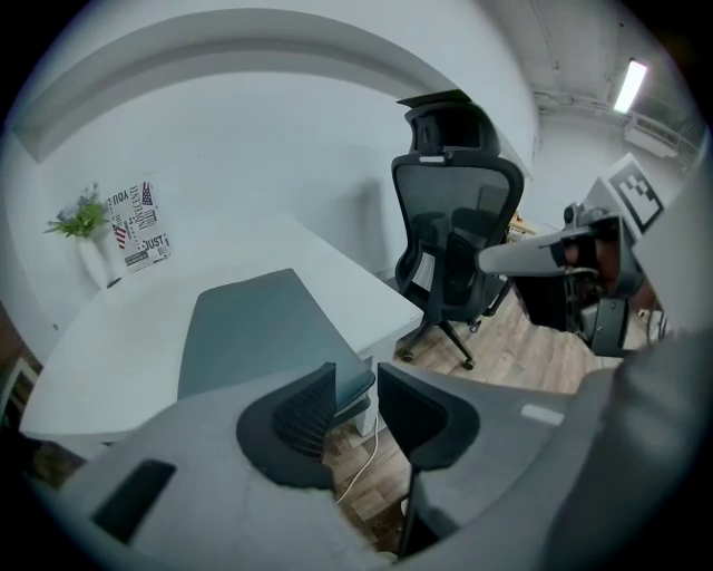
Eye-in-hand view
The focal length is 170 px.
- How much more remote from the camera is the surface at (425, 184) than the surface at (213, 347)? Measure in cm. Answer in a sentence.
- Compared with the surface at (213, 347), the surface at (425, 184) is farther from the lens by 40.9 cm.
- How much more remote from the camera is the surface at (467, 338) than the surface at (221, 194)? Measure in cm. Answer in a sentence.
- Compared with the surface at (221, 194), the surface at (467, 338) is farther from the lens by 61.1 cm.
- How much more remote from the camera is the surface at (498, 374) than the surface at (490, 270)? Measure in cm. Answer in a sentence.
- Compared with the surface at (490, 270), the surface at (498, 374) is farther from the lens by 66.3 cm.
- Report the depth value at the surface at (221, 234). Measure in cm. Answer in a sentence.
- The z-distance from the camera to the surface at (221, 234) is 47.9 cm.
